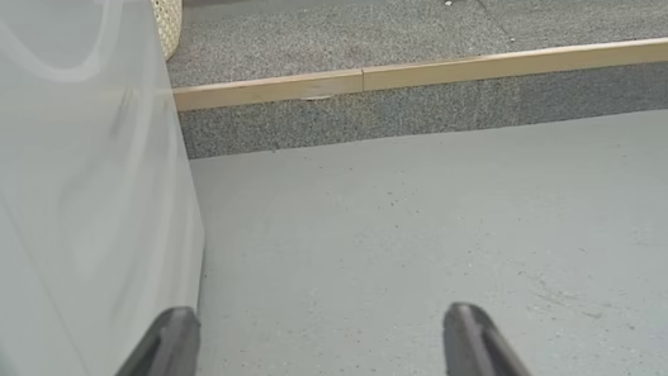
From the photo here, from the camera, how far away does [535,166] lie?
0.93m

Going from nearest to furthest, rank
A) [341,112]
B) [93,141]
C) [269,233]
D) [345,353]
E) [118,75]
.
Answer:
[93,141]
[118,75]
[345,353]
[269,233]
[341,112]

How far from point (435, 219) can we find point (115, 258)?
19.46 inches

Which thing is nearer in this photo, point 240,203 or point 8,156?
point 8,156

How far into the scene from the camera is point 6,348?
0.26m

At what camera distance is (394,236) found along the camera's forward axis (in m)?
0.81

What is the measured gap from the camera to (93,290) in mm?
377

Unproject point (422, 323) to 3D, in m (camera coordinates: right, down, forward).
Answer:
(0.096, 0.150, 0.682)

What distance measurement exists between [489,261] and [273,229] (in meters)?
0.28

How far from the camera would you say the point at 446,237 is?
80.3cm

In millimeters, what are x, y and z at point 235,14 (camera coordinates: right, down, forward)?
(-177, -306, 1128)

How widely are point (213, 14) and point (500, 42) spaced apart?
49.9cm

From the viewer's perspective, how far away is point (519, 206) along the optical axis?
851 mm

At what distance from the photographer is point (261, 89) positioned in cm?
93.4

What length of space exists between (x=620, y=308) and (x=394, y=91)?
453 millimetres

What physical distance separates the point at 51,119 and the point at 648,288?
65.1 cm

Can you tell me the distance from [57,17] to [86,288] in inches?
6.26

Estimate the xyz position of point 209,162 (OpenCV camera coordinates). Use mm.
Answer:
(-195, -39, 977)

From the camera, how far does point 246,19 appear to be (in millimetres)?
1107

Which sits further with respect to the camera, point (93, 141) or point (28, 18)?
point (93, 141)

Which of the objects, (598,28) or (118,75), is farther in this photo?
(598,28)

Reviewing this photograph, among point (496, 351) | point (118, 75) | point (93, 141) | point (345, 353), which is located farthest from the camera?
point (345, 353)

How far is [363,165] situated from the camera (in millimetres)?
949
